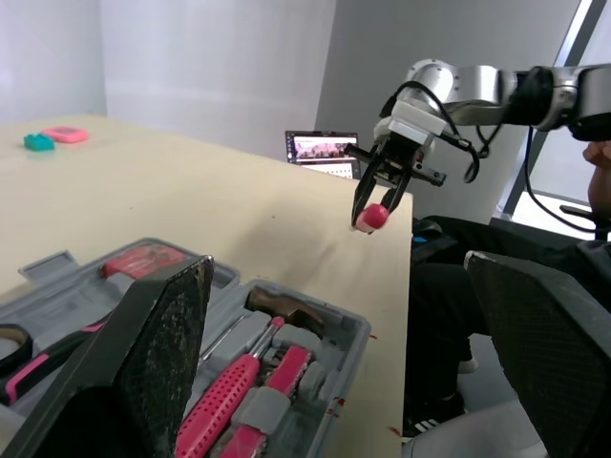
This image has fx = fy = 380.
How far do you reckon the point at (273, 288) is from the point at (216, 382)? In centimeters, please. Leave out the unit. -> 11.2
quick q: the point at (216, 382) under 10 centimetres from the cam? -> No
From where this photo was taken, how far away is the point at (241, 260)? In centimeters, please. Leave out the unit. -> 40.8
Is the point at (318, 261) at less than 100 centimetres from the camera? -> Yes
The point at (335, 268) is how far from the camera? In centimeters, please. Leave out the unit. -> 42.1
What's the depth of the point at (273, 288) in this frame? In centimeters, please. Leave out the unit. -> 33.7
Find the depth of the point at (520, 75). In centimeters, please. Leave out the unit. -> 40.2
